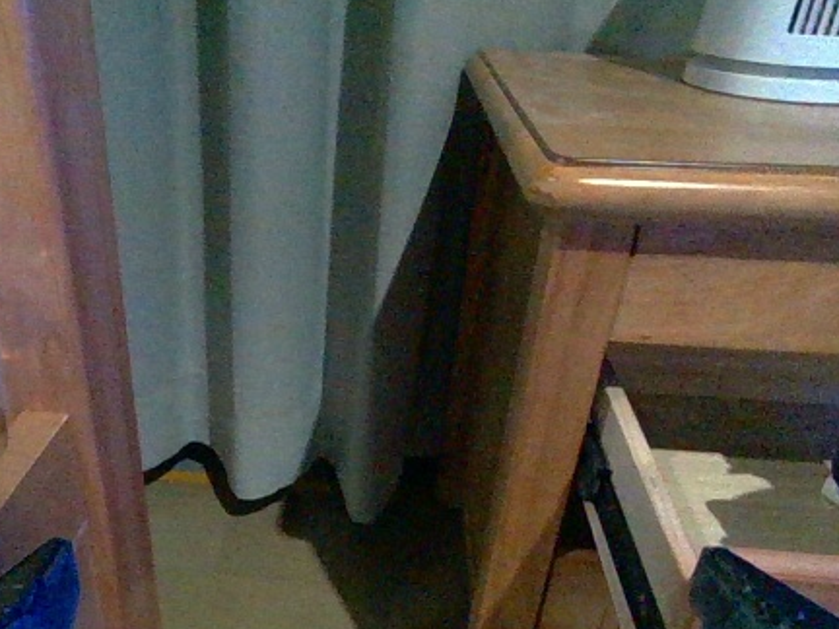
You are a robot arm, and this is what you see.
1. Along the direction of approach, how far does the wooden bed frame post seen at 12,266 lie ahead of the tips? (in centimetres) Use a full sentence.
The wooden bed frame post seen at 12,266 lies ahead of the gripper tips, along the gripper axis, by 21.6 centimetres.
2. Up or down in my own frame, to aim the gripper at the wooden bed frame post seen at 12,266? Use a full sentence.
For pointing at the wooden bed frame post seen at 12,266, the required vertical shift in the gripper's frame is down.
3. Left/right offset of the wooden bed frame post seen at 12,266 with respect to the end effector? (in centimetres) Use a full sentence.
The left/right displacement of the wooden bed frame post seen at 12,266 relative to the tool tip is 12.7 centimetres to the left.
